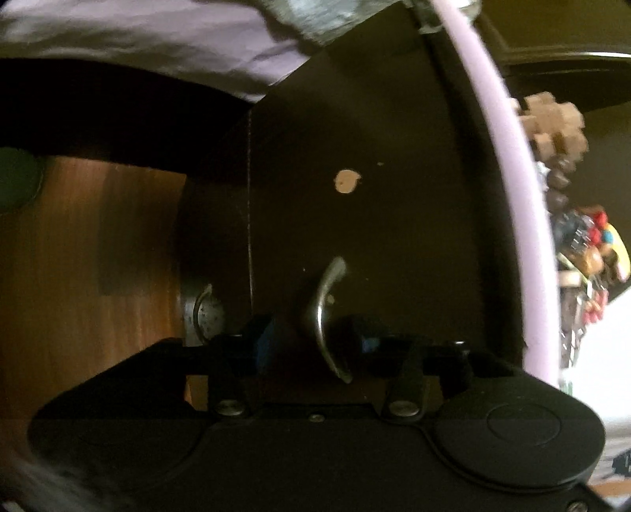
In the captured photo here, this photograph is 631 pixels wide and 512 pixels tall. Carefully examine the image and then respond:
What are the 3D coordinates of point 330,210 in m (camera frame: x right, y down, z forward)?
(0.008, -0.030, 0.192)

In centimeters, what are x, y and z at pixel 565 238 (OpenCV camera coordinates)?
(20.6, -1.6, 18.0)

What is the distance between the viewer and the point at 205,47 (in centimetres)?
21.7

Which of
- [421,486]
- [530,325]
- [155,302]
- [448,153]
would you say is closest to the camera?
[421,486]

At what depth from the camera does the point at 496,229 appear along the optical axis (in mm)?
113

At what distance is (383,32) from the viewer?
0.523 feet

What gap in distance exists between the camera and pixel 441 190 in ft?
0.444

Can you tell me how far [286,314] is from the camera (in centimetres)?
21.7

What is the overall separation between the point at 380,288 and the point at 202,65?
274mm

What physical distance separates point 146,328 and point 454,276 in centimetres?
43.3

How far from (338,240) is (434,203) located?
0.067 metres

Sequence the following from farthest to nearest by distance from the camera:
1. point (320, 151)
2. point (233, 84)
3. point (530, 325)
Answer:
point (233, 84), point (320, 151), point (530, 325)

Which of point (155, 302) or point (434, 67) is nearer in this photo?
point (434, 67)

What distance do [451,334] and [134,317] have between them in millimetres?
430

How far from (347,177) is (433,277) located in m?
0.085

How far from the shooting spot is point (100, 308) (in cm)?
34.0

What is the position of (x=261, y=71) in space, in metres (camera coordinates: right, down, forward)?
(-0.063, -0.202, 0.270)

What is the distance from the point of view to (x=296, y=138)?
0.737ft

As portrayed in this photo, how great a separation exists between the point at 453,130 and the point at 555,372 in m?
0.127

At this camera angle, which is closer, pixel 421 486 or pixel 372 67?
pixel 421 486

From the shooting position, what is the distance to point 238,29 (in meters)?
0.214

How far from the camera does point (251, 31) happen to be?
0.221m

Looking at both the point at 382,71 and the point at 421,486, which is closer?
the point at 421,486
